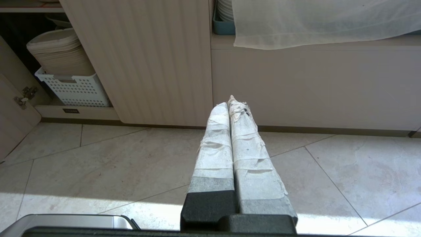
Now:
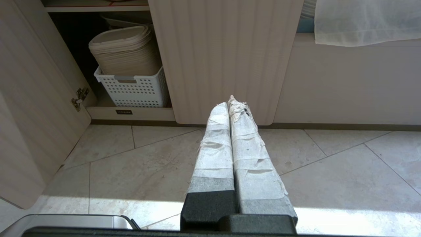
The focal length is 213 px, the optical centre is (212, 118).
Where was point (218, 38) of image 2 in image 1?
[138, 40]
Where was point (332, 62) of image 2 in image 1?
[256, 64]
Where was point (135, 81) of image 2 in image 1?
[74, 81]
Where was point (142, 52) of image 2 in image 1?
[78, 53]
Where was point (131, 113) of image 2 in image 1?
[77, 112]
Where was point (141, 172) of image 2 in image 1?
[80, 170]
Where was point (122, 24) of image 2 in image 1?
[67, 24]
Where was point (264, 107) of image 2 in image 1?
[201, 108]
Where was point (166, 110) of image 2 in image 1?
[111, 109]
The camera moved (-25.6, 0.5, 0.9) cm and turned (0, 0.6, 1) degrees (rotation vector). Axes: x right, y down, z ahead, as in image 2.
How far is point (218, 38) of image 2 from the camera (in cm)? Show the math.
Match in image 1: (138, 40)
Lens distortion: small
With the camera's turn undone = (138, 40) rotated by (0, -0.6, -1) degrees = (134, 41)
Shift in x = 134 - 218 = -84 px
Pixels from centre = 134 - 212 = -78 px
Depth = (focal length * move right - pixels from centre * move ahead) / shift = (213 * (-25.6) - (-78) * 0.9) / (-84) = (-5452.8 - (-70.2)) / (-84) = -5382.6 / (-84) = 64.1 cm
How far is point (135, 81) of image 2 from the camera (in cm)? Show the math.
Match in image 1: (74, 81)
Lens distortion: small
With the camera's turn undone = (74, 81) rotated by (0, -0.6, -1) degrees = (70, 83)
Shift in x = 70 - 135 = -65 px
Pixels from centre = 70 - 212 = -142 px
Depth = (focal length * move right - pixels from centre * move ahead) / shift = (213 * (-25.6) - (-142) * 0.9) / (-65) = (-5452.8 - (-127.8)) / (-65) = -5325 / (-65) = 81.9 cm
